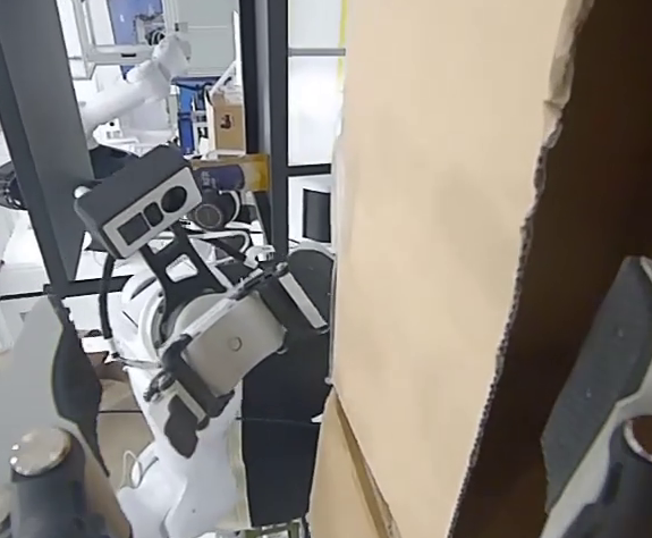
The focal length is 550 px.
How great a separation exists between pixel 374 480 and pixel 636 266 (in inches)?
6.36

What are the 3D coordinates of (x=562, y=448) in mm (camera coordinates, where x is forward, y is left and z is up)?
(87, -38, -29)

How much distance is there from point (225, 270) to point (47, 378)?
1.018 feet

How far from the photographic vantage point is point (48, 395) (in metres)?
0.092

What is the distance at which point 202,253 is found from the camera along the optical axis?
401 millimetres

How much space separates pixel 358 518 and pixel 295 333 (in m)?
0.121

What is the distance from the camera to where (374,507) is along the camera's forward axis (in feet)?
0.733

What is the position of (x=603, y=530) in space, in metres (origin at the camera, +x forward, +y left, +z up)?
(0.064, -0.033, -0.031)

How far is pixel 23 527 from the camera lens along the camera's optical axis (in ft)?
0.233

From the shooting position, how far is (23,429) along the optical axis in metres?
0.089

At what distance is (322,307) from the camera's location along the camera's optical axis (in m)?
0.318

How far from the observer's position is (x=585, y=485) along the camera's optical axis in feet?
0.240

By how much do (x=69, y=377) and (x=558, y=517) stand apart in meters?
0.082

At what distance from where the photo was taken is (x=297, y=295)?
12.63 inches

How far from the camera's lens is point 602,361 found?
0.087 metres

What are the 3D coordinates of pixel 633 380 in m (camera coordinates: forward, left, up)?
(0.077, -0.044, -0.017)
